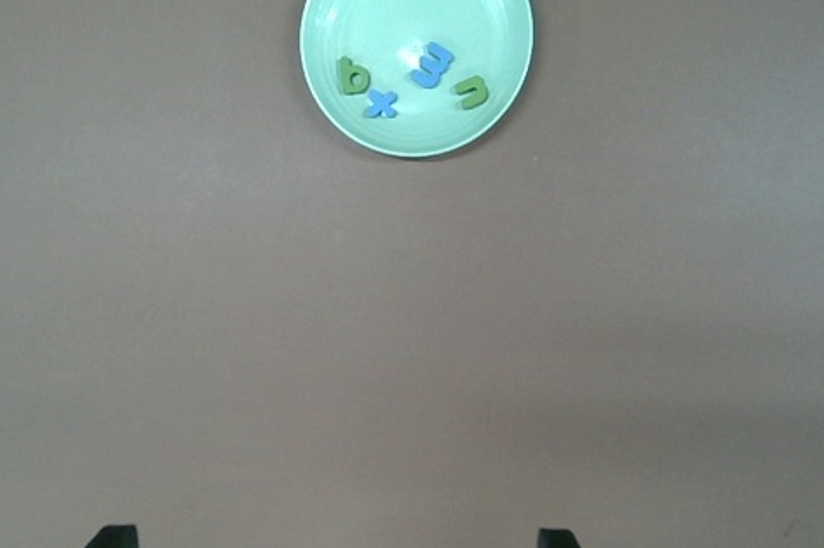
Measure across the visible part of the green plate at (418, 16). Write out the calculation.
Real span ≈ 19.9 cm
Edges: (300, 36), (532, 36)
Span in the image = 532 − 300 = 232 px
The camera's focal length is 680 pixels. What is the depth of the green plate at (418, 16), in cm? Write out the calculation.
Depth = focal length × real span / span in the image = 680 × 19.9 / 232 = 58.3 cm
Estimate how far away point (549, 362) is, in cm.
62.0
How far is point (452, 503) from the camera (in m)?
0.644
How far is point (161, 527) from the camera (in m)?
0.674
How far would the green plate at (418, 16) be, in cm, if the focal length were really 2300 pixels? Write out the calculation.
Depth = focal length × real span / span in the image = 2300 × 19.9 / 232 = 197.3 cm
